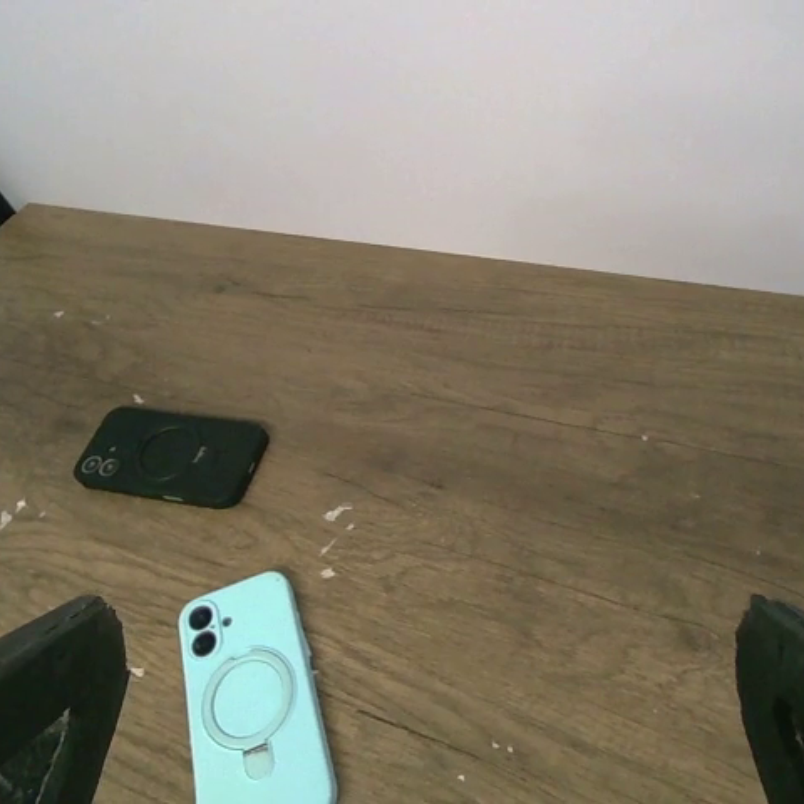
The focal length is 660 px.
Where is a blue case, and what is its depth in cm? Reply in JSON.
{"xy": [258, 741], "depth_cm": 37.0}
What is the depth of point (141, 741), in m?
0.39
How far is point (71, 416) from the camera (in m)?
0.58
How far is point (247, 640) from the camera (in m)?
0.41
